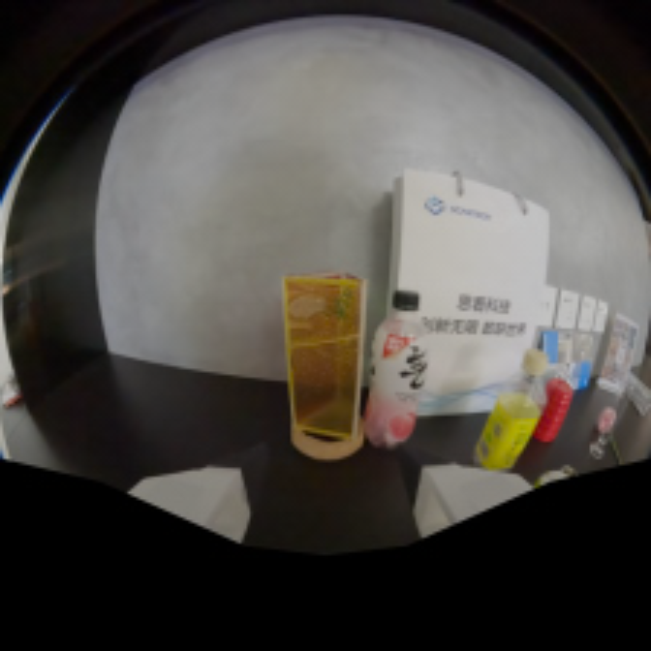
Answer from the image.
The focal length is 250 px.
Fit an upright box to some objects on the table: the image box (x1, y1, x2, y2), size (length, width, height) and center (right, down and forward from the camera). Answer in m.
1. round wooden stand: [291, 421, 363, 462]; [0.097, 0.034, 0.025]; [0.001, 0.158, 0.307] m

